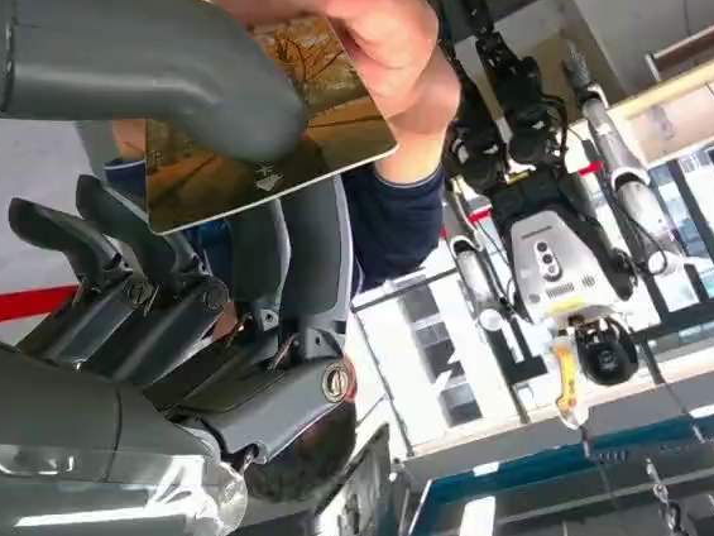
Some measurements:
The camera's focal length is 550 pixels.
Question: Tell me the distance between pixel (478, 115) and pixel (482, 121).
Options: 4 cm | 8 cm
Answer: 4 cm

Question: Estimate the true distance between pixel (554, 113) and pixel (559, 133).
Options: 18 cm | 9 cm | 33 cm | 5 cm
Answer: 9 cm

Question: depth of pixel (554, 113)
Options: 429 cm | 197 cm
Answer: 197 cm

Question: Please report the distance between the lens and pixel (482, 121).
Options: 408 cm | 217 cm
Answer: 217 cm

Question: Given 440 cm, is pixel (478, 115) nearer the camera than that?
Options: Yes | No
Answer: Yes

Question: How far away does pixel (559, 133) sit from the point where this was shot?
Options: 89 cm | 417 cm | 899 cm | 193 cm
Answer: 193 cm

